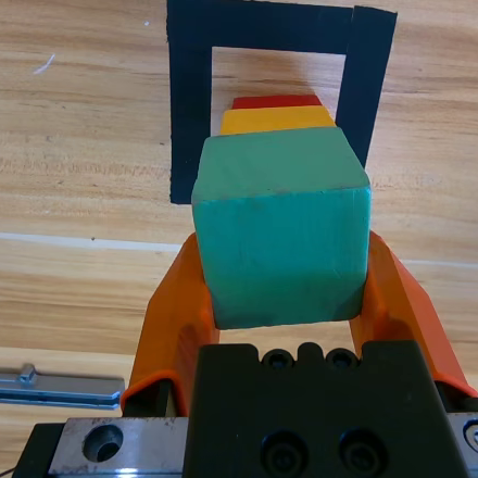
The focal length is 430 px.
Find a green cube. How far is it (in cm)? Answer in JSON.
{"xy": [282, 227], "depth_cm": 10.0}
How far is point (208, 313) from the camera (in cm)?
10.5
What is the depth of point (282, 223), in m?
0.099
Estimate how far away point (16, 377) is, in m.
0.293
